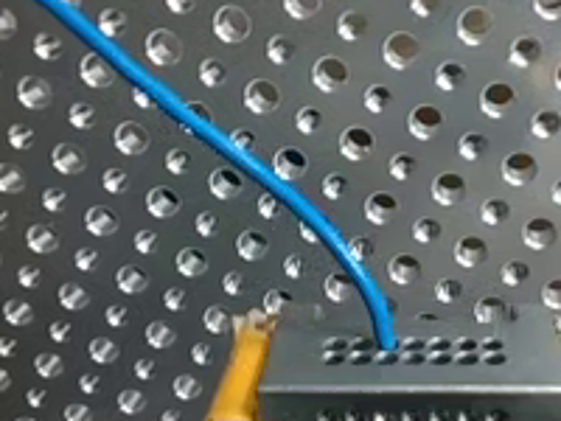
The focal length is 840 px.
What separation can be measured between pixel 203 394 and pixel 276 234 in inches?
2.49

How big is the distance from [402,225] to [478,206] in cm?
2.2

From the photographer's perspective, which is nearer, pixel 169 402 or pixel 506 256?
pixel 506 256

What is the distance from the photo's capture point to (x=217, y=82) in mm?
234

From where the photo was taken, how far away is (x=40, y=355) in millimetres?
281

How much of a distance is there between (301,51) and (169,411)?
127 mm

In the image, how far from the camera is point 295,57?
0.225 meters

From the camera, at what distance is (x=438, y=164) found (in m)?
0.227

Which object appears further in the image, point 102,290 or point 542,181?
point 102,290

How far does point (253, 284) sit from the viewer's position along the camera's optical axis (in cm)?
25.4

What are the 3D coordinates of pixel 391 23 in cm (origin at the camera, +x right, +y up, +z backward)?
(2.8, 4.8, -21.6)

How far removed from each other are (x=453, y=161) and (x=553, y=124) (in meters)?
0.029

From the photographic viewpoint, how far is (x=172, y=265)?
25.8cm

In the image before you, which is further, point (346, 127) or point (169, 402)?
point (169, 402)

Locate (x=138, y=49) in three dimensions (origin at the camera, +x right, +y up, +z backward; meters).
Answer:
(-0.037, 0.043, -0.234)

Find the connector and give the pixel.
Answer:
(416, 394)

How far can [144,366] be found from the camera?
27.7cm

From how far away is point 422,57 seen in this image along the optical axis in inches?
8.55
